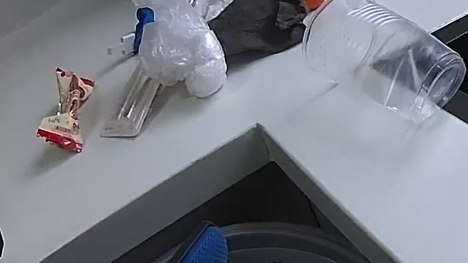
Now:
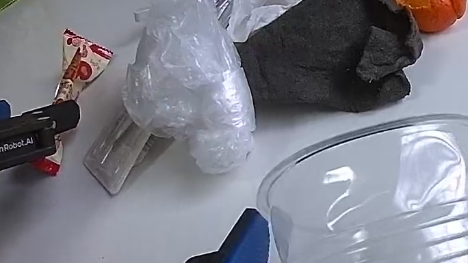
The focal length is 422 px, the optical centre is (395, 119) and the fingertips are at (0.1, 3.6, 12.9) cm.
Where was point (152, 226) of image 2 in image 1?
[171, 139]
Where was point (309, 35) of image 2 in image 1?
[243, 13]
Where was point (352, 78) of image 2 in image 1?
[274, 30]
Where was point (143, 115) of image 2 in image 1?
[157, 66]
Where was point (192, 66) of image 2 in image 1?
[188, 27]
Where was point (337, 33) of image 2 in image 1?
[259, 10]
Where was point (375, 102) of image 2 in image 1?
[290, 41]
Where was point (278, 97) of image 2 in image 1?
[233, 49]
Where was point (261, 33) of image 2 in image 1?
[215, 20]
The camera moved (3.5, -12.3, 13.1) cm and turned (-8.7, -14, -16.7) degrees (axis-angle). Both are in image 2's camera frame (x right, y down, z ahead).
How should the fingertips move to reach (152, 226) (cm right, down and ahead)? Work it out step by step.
Match in image 1: (171, 139)
Lens distortion: too large to triangulate
Depth ≈ 18.0 cm
Right of the camera ≈ -12.1 cm
Down from the camera ≈ 5.4 cm
From the fingertips = (right, down, depth) − fingertips = (-12.1, 5.4, 18.0) − (0.1, 3.6, 12.9) = (-12.2, 1.8, 5.1) cm
Between the fingers? no
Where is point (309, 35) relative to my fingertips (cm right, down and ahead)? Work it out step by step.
Match in image 1: (243, 13)
Lens distortion: too large to triangulate
Depth ≈ 21.5 cm
Right of the camera ≈ -4.5 cm
Down from the camera ≈ -4.4 cm
From the fingertips = (right, down, depth) − fingertips = (-4.5, -4.4, 21.5) − (0.1, 3.6, 12.9) = (-4.6, -8.0, 8.6) cm
Between the fingers? no
